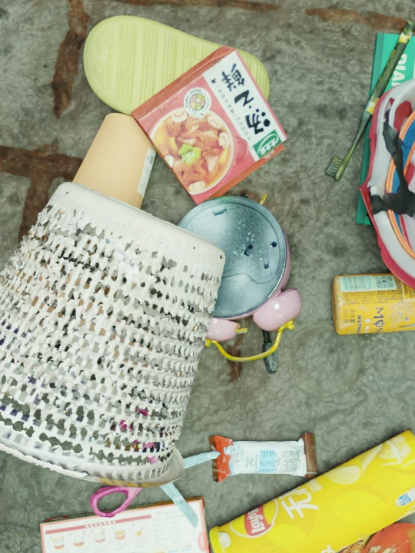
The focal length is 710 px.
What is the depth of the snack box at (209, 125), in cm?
68.4
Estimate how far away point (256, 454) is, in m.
0.668
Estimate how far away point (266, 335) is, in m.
0.705
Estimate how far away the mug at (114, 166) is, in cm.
70.2
